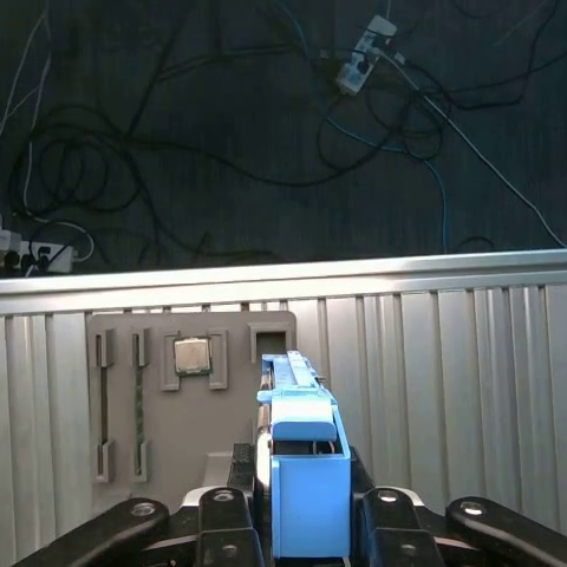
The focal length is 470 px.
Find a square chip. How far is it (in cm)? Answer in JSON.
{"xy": [190, 354], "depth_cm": 46.0}
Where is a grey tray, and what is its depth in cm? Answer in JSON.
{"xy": [130, 403], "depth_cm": 46.5}
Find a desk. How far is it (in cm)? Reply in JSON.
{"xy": [486, 390], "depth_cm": 49.2}
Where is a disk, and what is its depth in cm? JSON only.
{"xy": [302, 455], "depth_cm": 12.5}
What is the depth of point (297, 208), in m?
1.329
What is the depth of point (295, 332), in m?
0.477
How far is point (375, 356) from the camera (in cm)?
48.8
